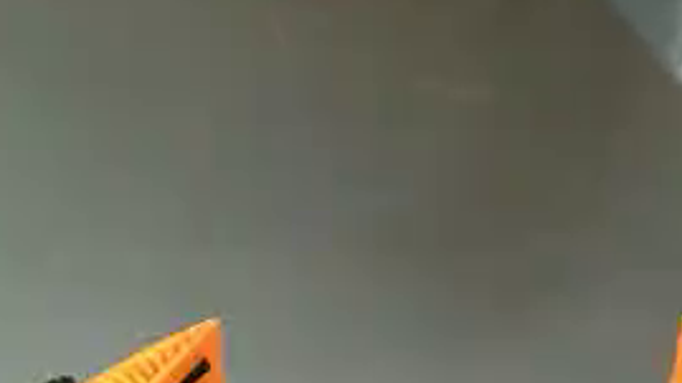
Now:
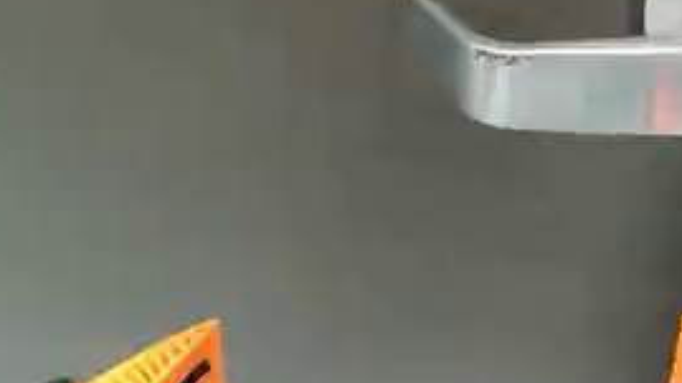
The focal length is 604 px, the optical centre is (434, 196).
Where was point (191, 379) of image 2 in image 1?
on the gripper
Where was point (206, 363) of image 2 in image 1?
on the gripper
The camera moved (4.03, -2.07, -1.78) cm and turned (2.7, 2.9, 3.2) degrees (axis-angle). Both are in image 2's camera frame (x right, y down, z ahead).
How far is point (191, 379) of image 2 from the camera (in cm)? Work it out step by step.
In image 1: it moves with the camera, so can't triangulate
Depth ~ 16.8 cm
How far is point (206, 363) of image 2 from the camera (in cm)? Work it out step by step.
In image 1: it moves with the camera, so can't triangulate
Depth ~ 17.4 cm
